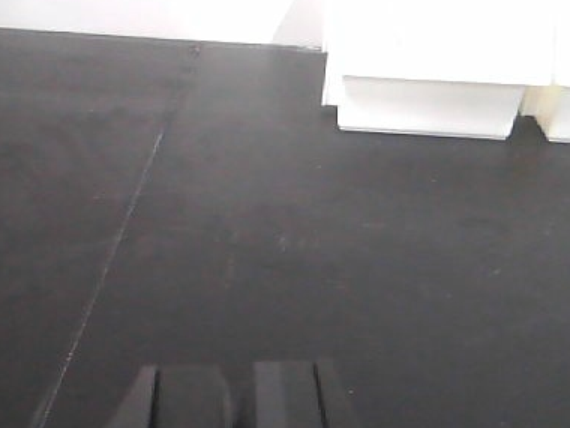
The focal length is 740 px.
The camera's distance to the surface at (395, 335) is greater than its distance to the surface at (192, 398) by 0.27 metres.
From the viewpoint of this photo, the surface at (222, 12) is 0.75 metres away.
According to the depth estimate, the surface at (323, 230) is 0.45 metres from the camera.
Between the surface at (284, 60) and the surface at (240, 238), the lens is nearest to the surface at (240, 238).
